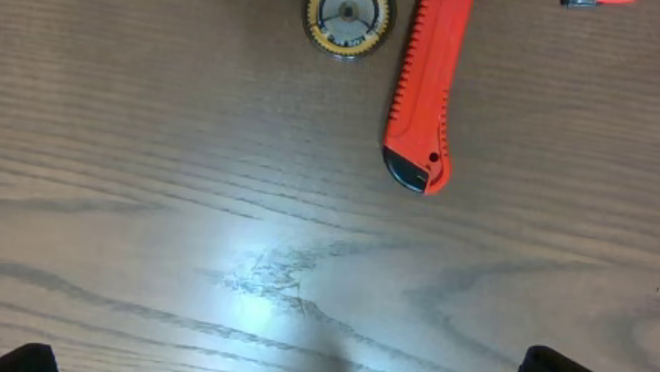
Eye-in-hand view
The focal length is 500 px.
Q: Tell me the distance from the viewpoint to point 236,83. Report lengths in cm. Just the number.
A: 26.7
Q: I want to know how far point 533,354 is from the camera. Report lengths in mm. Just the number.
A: 93
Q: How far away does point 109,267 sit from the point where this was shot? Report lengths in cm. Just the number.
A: 28.4
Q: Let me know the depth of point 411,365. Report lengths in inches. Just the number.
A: 11.9
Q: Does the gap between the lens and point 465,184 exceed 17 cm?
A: Yes
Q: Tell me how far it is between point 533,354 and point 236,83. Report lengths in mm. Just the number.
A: 213
